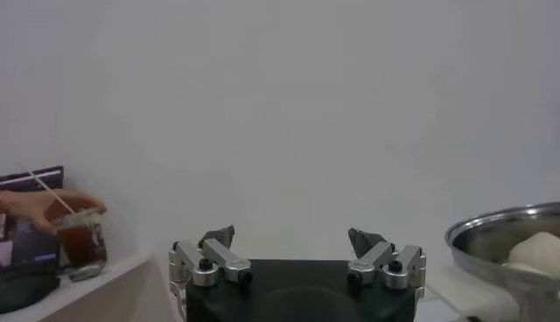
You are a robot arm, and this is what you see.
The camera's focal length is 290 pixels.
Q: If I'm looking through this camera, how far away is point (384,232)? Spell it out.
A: six hundred forty-nine millimetres
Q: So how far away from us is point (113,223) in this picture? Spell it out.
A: seven hundred twenty-six millimetres
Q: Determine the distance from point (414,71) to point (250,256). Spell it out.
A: five hundred sixty-eight millimetres
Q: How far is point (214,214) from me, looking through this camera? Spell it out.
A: six hundred ninety-four millimetres
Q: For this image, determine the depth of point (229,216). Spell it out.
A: six hundred ninety millimetres
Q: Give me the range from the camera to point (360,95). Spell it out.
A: six hundred fifty-six millimetres
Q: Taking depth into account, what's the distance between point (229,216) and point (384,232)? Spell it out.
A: three hundred sixty-one millimetres
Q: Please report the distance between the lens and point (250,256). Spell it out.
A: six hundred eighty-three millimetres
